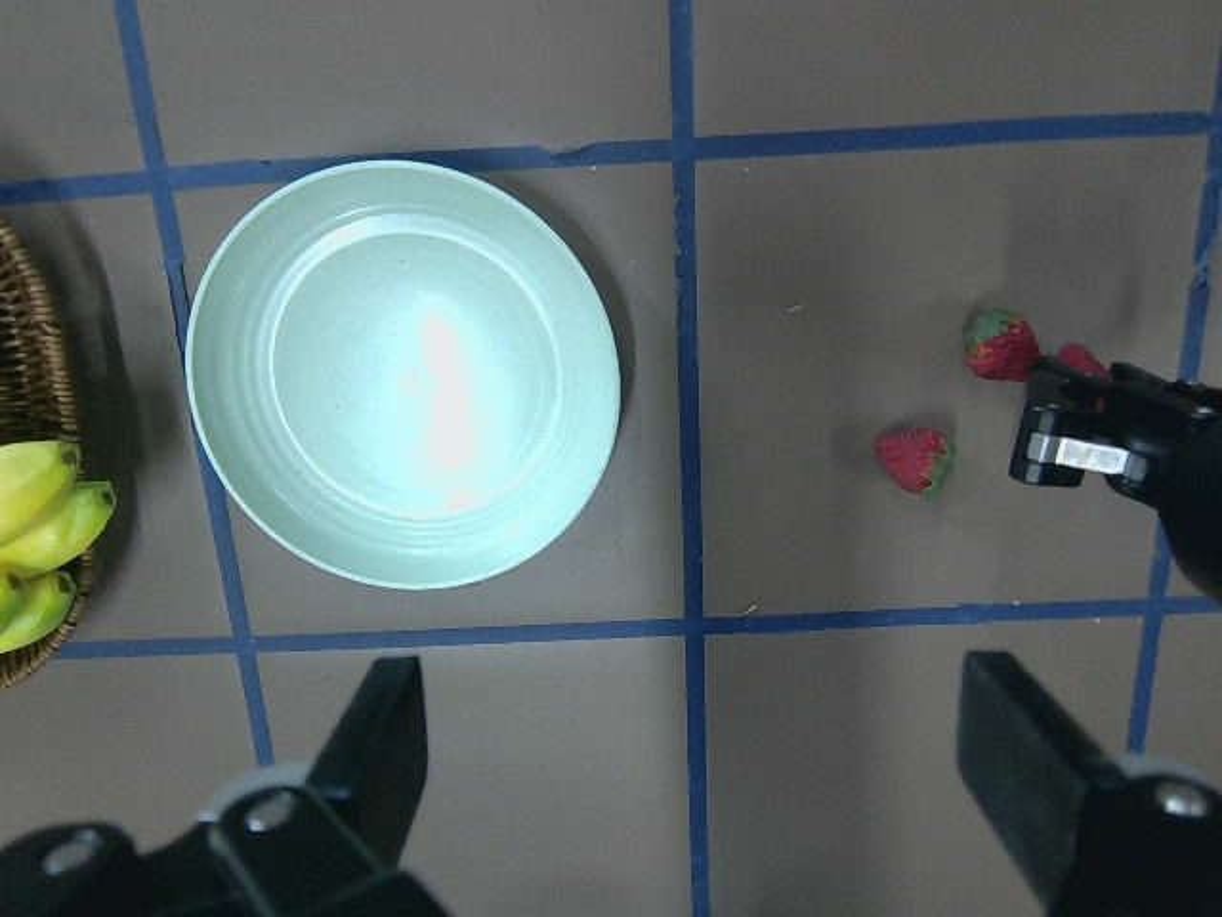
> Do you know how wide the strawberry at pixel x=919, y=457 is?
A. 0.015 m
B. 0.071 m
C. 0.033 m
C. 0.033 m
